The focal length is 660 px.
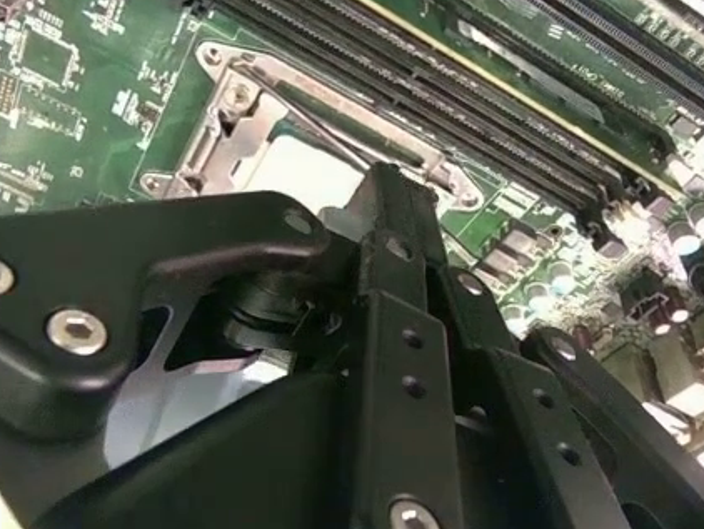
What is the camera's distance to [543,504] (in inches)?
3.06

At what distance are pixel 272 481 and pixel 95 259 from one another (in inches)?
1.40

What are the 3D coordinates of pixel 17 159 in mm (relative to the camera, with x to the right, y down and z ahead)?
(-120, -38, 233)

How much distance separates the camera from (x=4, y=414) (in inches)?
2.76

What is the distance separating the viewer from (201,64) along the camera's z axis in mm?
201

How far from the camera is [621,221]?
7.95 inches

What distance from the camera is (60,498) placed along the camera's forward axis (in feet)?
0.222

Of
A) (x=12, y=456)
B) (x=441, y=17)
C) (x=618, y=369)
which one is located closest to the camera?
(x=12, y=456)

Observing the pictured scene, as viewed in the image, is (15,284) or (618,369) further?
(618,369)

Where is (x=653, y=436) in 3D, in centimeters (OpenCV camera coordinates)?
(4.9, 2.8, 10.8)

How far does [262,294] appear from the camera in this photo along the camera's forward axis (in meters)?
0.110

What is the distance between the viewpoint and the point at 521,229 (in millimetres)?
224

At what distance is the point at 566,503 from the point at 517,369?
0.086ft

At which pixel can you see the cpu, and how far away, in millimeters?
(314, 162), 211 millimeters

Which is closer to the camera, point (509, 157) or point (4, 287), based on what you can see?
point (4, 287)

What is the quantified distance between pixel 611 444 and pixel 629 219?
0.111m

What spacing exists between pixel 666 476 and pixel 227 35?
16.1cm

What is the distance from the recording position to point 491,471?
0.089 metres
